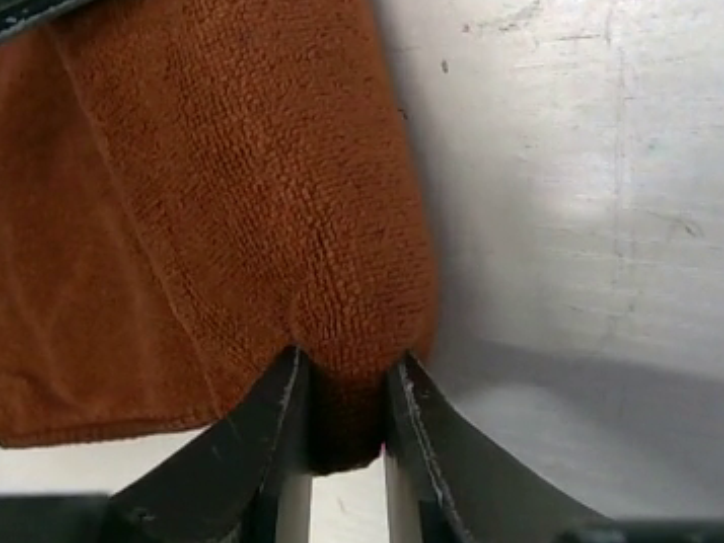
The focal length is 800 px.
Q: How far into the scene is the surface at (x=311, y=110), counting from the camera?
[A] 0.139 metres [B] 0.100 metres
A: [A] 0.139 metres
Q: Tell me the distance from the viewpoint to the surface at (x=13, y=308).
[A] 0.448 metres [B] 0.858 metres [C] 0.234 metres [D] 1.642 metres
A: [C] 0.234 metres
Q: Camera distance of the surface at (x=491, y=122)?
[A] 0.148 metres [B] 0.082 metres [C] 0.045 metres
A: [A] 0.148 metres
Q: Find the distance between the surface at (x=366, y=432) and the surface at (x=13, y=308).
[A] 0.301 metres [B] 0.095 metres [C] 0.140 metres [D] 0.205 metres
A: [C] 0.140 metres
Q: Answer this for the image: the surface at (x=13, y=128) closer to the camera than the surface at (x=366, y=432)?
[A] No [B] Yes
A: [A] No
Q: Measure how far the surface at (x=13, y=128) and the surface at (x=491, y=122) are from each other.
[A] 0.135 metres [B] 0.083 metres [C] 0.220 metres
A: [A] 0.135 metres
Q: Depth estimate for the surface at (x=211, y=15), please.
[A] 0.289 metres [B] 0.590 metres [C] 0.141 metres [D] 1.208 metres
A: [C] 0.141 metres
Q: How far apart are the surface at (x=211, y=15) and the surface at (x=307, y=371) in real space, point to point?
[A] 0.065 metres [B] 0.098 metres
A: [A] 0.065 metres
